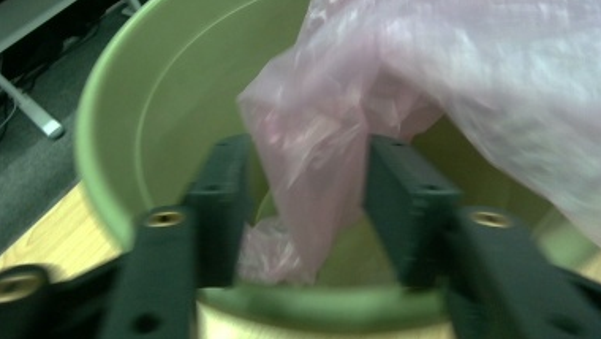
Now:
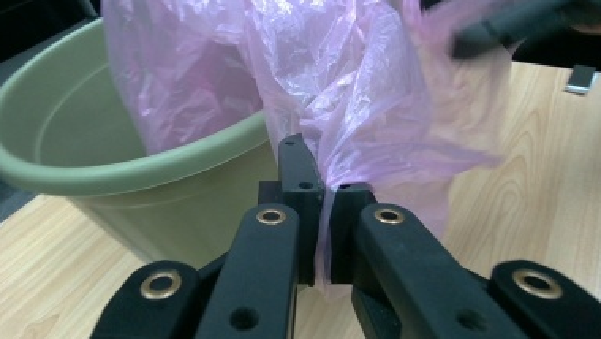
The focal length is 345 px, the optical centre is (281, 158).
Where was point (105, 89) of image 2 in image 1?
[193, 73]
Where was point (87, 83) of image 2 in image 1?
[175, 67]
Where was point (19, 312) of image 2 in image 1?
hidden
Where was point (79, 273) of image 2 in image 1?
hidden
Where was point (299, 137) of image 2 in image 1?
out of view
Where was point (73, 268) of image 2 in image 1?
hidden
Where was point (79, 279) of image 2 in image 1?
hidden
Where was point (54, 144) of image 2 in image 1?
[154, 162]
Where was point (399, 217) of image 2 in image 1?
on the gripper
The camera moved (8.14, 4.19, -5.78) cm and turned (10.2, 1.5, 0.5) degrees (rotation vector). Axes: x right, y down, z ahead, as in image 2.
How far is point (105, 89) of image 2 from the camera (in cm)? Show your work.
In image 1: (193, 73)
Lens distortion: small
Corrected for the turn = (193, 73) rotated by (-10.2, -1.5, -0.5) degrees = (185, 136)
Shift in x = 185 - 105 = 80 px
Pixels from centre = 185 - 281 = -96 px
Depth = (focal length * move right - pixels from centre * move ahead) / shift = (345 * 8.14 - (-96) * (-5.78)) / 80 = (2808.3 - 554.88) / 80 = 2253.42 / 80 = 28.2 cm
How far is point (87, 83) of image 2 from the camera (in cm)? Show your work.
In image 1: (175, 67)
Lens distortion: small
Corrected for the turn = (175, 67) rotated by (-10.2, -1.5, -0.5) degrees = (168, 131)
Shift in x = 168 - 87 = 81 px
Pixels from centre = 168 - 281 = -113 px
Depth = (focal length * move right - pixels from centre * move ahead) / shift = (345 * 8.14 - (-113) * (-5.78)) / 81 = (2808.3 - 653.14) / 81 = 2155.16 / 81 = 26.6 cm
